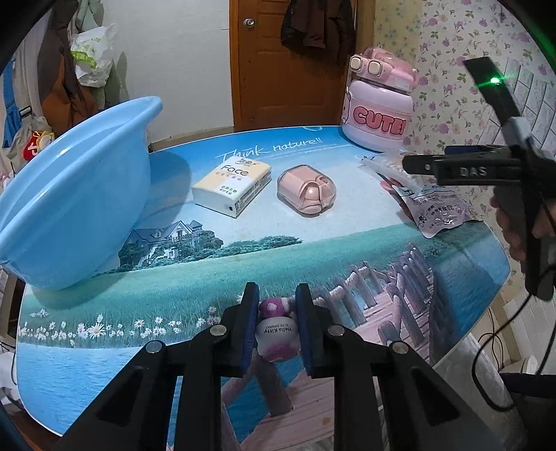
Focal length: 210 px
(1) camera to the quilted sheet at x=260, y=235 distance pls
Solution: This photo doesn't show any quilted sheet.
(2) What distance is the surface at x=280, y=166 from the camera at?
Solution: Approx. 0.236m
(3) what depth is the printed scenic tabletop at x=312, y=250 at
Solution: Approx. 0.156m
